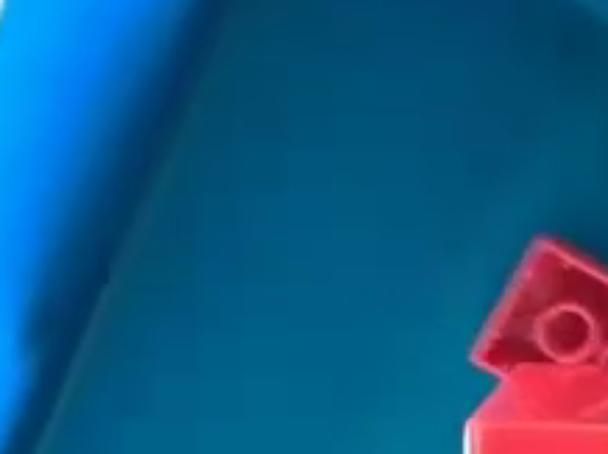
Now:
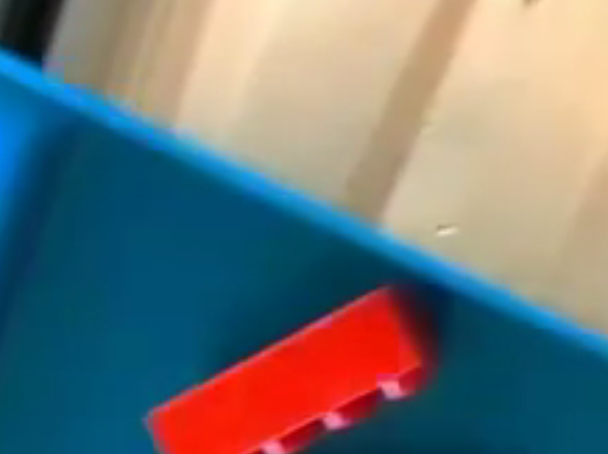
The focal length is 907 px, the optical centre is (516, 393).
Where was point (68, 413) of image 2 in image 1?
[248, 196]
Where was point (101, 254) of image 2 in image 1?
[305, 18]
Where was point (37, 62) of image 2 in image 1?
out of view
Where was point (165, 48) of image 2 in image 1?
out of view
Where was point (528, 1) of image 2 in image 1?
out of view
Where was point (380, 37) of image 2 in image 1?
out of view
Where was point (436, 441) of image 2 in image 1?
out of view
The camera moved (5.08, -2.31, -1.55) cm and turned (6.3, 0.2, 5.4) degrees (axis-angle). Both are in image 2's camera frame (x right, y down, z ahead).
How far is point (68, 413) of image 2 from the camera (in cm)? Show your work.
Match in image 1: (248, 196)
Lens distortion: small
Corrected for the turn = (248, 196) rotated by (-6.3, -0.2, -5.4) degrees = (236, 324)
Parallax in x = 236 - 68 = 168 px
Pixels from centre = 236 - 516 = -280 px
Depth = (focal length * move right - pixels from centre * move ahead) / parallax = (907 * 5.08 - (-280) * (-1.55)) / 168 = (4607.56 - 434) / 168 = 4173.56 / 168 = 24.8 cm
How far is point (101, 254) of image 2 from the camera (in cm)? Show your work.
Match in image 1: (305, 18)
Lens distortion: small
Corrected for the turn = (305, 18) rotated by (-6.3, -0.2, -5.4) degrees = (281, 150)
Parallax in x = 281 - 101 = 180 px
Pixels from centre = 281 - 516 = -235 px
Depth = (focal length * move right - pixels from centre * move ahead) / parallax = (907 * 5.08 - (-235) * (-1.55)) / 180 = (4607.56 - 364.25) / 180 = 4243.31 / 180 = 23.6 cm
